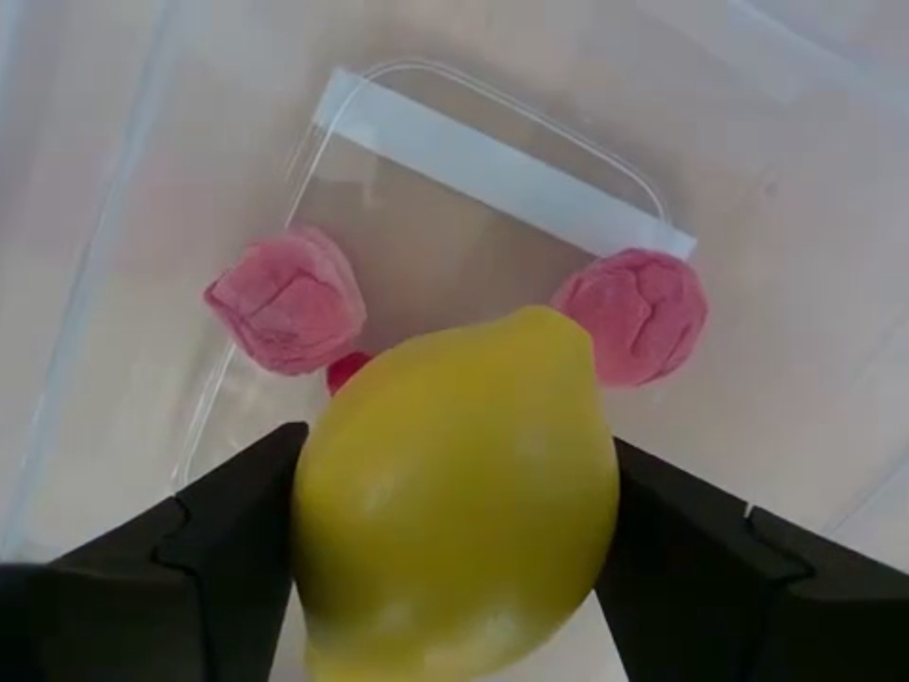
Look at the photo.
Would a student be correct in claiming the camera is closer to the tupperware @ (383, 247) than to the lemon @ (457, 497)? No.
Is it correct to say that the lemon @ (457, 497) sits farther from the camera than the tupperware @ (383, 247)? No.
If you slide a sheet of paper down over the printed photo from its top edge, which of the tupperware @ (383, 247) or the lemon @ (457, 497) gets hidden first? The tupperware.
